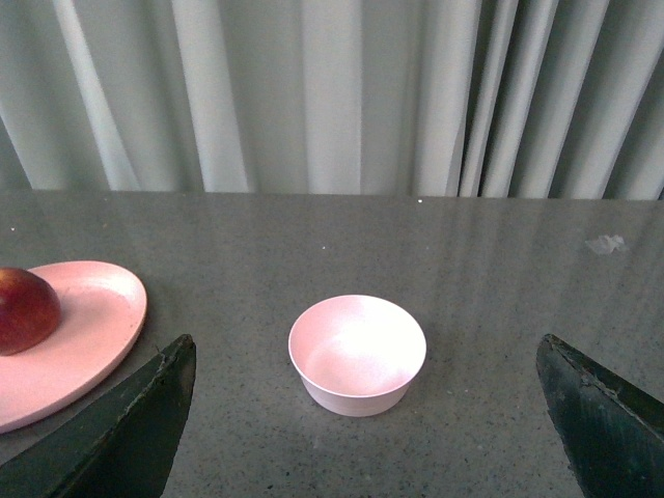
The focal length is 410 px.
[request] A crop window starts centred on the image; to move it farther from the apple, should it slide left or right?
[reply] Right
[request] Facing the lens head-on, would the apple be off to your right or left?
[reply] Right
